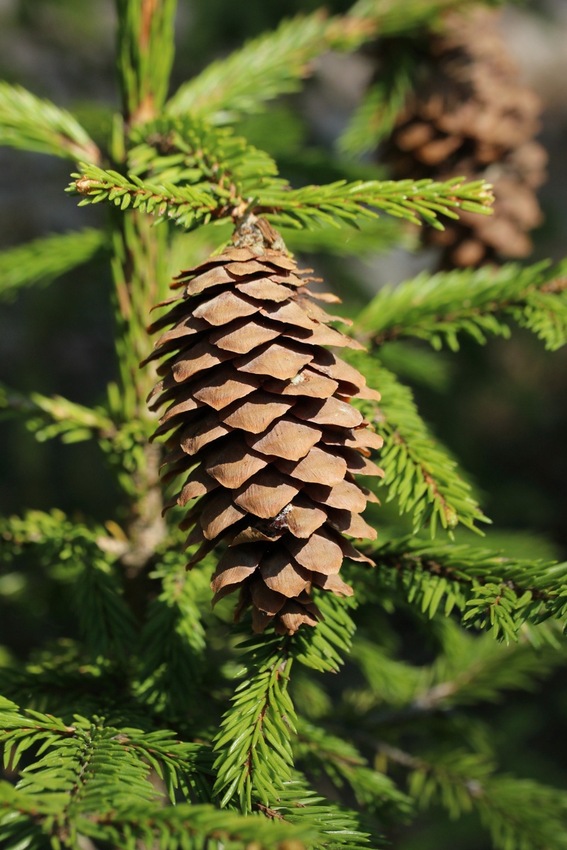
the conifer branch at (284, 200) to the hanging pine cone at (264, 426) straight line: 60 mm
depth to the conifer branch at (284, 200): 216 mm
camera-to-point at (444, 579) distance: 217 mm
the hanging pine cone at (264, 426) camera depth: 192 mm
